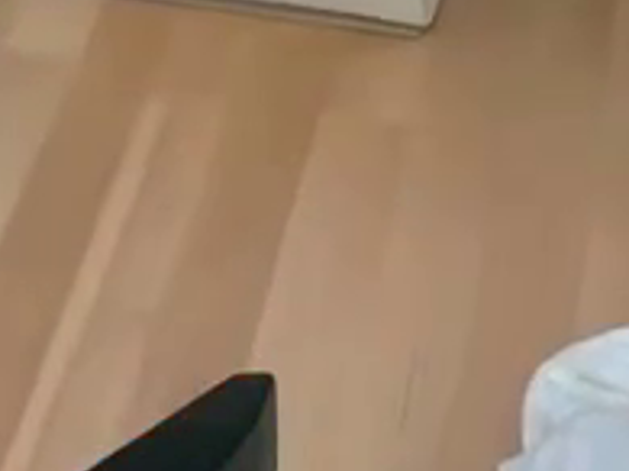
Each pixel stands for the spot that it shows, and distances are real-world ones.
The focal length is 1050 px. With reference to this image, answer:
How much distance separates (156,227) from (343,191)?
94mm

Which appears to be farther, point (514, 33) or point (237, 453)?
point (514, 33)

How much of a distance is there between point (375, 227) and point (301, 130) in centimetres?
7.1

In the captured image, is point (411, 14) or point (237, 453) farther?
point (411, 14)

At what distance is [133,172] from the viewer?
0.541 metres

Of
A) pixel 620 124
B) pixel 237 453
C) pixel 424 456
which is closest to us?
pixel 237 453

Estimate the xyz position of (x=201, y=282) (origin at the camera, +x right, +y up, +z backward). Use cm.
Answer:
(-5.4, -2.2, -50.1)

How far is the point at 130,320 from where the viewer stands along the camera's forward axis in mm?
495

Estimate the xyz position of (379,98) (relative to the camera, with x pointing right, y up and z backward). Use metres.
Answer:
(0.034, 0.071, -0.545)

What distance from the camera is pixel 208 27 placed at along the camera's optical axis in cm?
58.5

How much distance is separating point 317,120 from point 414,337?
5.25 inches

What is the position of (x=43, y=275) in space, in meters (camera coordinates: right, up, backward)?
(-0.132, -0.020, -0.514)

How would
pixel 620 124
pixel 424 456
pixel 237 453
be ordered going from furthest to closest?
1. pixel 620 124
2. pixel 424 456
3. pixel 237 453

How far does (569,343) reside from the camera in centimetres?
46.2

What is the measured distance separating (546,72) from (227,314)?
0.208m

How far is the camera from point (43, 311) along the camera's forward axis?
0.504 metres

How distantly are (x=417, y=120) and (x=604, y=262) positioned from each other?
0.121 meters

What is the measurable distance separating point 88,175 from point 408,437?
0.217m

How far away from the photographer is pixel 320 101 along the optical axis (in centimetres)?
54.8

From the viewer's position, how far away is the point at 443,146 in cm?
52.4

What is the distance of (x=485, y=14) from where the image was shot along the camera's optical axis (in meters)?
0.566

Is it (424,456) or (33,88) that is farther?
(33,88)

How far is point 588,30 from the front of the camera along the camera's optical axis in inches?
21.70
